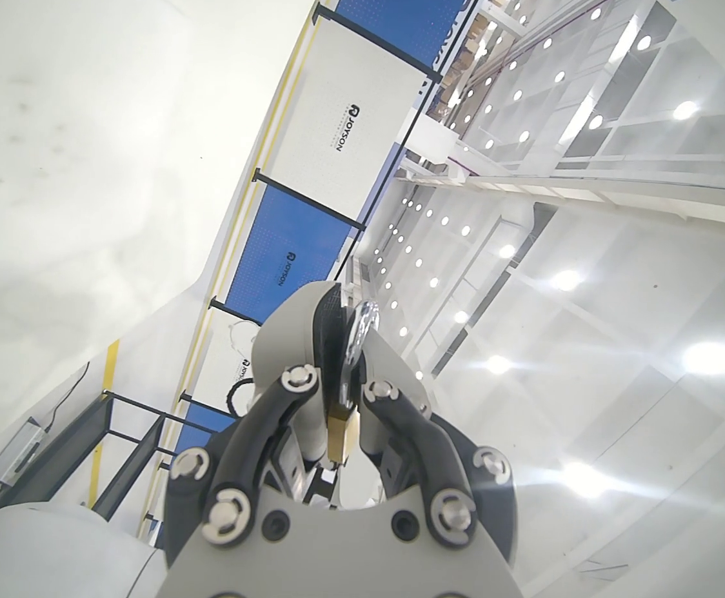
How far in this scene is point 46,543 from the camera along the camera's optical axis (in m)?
0.312

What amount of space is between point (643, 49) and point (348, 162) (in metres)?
9.649

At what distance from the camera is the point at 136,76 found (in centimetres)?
21.3

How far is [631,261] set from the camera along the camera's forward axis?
21.209ft

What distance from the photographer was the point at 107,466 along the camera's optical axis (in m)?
2.585

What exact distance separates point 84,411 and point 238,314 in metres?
2.038

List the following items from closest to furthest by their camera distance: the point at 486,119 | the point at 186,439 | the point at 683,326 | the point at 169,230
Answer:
1. the point at 169,230
2. the point at 186,439
3. the point at 683,326
4. the point at 486,119

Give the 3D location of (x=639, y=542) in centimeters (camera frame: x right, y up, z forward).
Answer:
(442.0, -385.4, 445.3)

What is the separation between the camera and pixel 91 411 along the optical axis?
1.746 meters

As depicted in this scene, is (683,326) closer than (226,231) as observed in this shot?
No

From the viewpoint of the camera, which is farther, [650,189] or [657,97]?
[657,97]

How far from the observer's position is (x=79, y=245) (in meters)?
0.240

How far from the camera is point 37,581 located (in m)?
0.277

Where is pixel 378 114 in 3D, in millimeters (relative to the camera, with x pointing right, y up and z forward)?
(146, 1641, 2784)

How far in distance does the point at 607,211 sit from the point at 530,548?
25.039ft

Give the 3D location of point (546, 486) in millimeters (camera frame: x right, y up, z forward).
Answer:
(3856, -3901, 6239)

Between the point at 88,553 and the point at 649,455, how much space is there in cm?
734.8

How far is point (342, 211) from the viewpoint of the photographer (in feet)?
10.290

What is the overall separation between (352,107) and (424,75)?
0.660 metres

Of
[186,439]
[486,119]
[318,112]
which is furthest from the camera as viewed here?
[486,119]

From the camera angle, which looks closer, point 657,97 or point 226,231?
point 226,231

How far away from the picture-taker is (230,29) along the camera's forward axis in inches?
11.63

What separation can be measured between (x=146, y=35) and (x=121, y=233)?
6.90 inches
